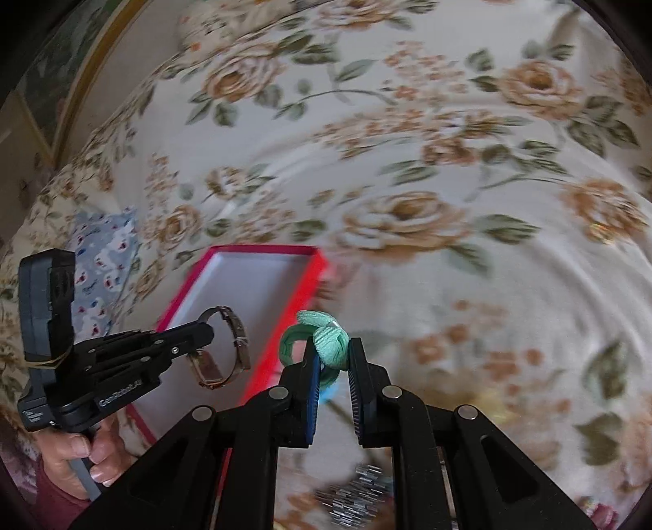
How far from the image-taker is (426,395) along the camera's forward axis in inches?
6.19

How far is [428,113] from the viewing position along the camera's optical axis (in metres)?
0.352

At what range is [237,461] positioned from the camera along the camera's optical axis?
4.9 cm

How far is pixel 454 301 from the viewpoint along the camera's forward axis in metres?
0.188

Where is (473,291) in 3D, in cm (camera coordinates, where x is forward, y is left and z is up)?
(18.4, -11.7, -1.0)

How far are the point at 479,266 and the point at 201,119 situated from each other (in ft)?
1.897

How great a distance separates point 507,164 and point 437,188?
0.118 meters

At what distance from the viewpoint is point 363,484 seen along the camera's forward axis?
0.425ft

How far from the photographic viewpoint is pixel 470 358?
6.14 inches

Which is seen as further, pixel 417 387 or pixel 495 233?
pixel 495 233

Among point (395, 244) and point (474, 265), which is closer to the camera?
point (474, 265)

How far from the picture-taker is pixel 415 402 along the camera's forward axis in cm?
7.4

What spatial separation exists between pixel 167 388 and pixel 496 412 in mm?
360

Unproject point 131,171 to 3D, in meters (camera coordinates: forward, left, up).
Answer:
(0.508, 0.584, 0.314)

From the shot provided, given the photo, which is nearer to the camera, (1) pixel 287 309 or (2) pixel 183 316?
(1) pixel 287 309

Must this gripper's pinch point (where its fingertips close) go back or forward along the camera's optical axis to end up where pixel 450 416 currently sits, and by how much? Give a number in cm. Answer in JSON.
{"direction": "back", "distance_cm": 6.1}

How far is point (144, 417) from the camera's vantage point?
0.241 m

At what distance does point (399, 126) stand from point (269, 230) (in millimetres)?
291

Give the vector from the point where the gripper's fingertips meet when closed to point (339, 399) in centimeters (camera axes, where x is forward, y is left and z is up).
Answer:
(5.4, -0.5, -5.9)

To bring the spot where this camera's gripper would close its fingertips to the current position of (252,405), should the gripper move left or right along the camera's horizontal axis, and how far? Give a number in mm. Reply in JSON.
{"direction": "left", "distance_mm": 27}

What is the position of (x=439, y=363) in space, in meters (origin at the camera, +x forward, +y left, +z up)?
(0.166, -0.079, -0.062)

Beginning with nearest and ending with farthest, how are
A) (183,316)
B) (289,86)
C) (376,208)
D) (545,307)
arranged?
(545,307) < (376,208) < (183,316) < (289,86)

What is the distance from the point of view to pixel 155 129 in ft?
1.385

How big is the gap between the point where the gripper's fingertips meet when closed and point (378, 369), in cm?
3.6

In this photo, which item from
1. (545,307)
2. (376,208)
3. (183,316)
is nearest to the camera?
(545,307)

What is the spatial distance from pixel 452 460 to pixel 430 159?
361mm

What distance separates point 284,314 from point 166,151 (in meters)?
0.545
